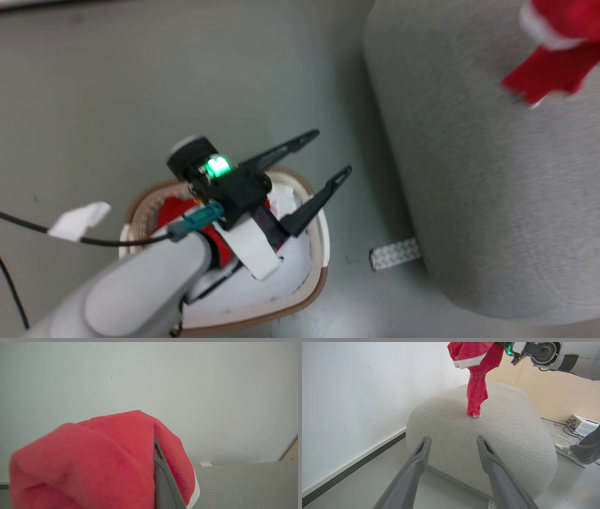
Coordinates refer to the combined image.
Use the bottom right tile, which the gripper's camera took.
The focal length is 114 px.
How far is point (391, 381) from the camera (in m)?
0.541
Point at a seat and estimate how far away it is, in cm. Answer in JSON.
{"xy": [506, 439], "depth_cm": 34.3}
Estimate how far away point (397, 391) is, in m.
0.597
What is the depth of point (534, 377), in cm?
125.2
